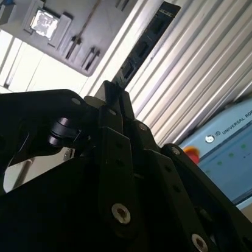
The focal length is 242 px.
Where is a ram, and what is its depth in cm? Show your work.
Pixel: (148, 40)
Edge pixels: (118, 83), (172, 4)
Size in pixels = sqrt((172 - 118)^2 + (83 - 4)^2) = 96 px
Actual size ≈ 5.6 cm
Depth = focal length * actual size / size in pixels = 242 * 5.6 / 96 = 14.1 cm
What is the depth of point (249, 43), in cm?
39.9
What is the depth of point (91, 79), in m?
0.43
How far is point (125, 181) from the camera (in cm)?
7.4
